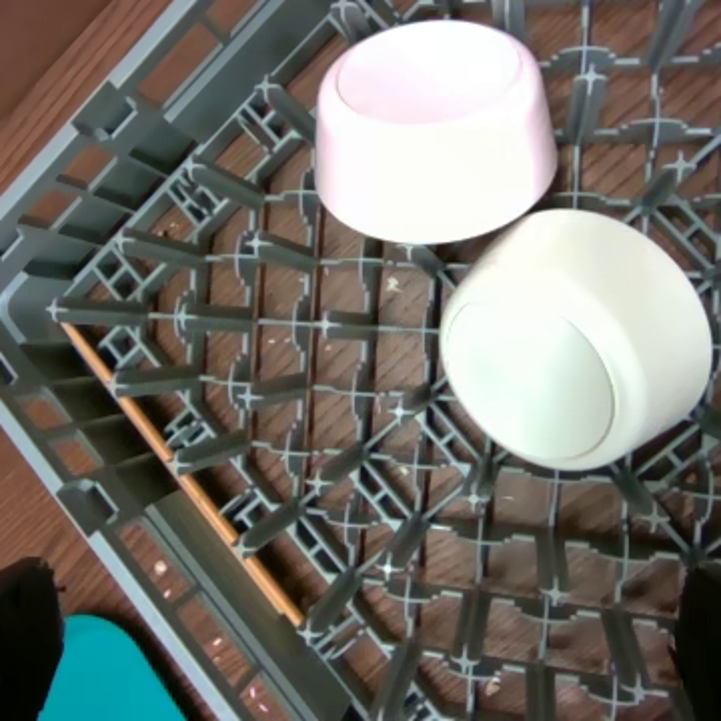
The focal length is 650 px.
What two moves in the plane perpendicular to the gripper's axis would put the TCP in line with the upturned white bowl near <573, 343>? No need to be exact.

0.08 m right; 0.03 m down

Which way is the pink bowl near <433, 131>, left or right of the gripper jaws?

right

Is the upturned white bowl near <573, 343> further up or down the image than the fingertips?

up

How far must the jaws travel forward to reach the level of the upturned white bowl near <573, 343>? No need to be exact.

0.16 m

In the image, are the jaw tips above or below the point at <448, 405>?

below

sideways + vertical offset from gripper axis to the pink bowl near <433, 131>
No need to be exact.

0.03 m right; 0.05 m up

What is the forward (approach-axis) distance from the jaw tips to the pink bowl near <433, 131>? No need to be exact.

0.21 m

